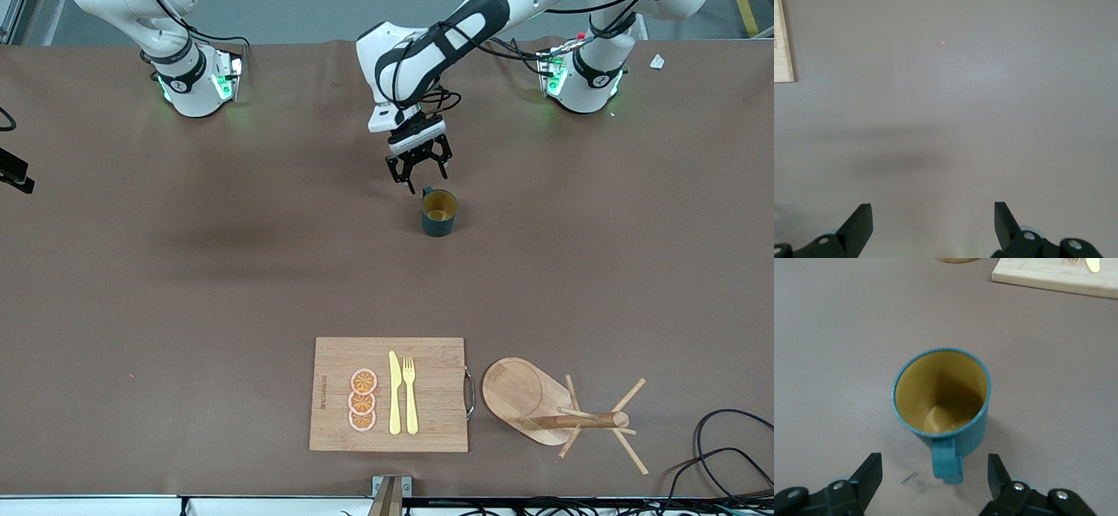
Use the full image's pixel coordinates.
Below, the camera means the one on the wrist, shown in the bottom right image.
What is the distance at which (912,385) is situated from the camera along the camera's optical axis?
0.693 feet

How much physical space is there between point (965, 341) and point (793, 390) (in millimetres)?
276

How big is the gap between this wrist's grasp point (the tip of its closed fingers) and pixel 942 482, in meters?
0.07

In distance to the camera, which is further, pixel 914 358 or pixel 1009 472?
pixel 1009 472

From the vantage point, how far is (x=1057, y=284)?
0.34 metres

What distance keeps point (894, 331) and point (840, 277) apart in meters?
0.25

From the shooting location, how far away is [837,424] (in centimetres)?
27.7

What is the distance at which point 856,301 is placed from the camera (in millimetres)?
414

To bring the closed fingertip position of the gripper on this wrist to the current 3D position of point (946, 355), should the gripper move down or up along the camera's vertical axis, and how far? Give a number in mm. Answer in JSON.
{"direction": "up", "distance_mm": 95}

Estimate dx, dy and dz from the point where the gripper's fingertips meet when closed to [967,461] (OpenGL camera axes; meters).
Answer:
(0.032, -0.018, -0.066)

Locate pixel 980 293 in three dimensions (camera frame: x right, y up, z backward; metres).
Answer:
(0.059, 0.172, -0.373)

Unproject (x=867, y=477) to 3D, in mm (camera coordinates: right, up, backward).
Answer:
(-49, -54, -126)

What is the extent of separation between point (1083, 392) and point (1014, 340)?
0.12 meters

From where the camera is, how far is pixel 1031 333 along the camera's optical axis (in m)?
0.31

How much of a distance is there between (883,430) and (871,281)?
1.133 feet

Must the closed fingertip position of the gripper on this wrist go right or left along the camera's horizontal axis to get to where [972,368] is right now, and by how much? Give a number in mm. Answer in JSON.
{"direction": "right", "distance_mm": 35}

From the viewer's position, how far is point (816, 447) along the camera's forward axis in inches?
10.41

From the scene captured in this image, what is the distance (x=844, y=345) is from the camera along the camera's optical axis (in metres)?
0.35

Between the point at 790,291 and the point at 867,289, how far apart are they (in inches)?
7.61

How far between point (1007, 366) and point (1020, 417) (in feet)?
0.25

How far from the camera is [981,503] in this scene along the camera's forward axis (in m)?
0.21

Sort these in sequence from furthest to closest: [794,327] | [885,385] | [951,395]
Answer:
[794,327]
[885,385]
[951,395]

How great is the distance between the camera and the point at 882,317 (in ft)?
1.24

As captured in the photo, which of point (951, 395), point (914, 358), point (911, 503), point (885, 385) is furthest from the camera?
point (885, 385)

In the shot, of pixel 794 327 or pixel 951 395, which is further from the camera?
pixel 794 327

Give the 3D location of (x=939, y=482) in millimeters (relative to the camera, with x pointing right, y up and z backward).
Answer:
(-8, -100, -224)

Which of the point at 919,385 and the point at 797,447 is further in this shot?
the point at 797,447
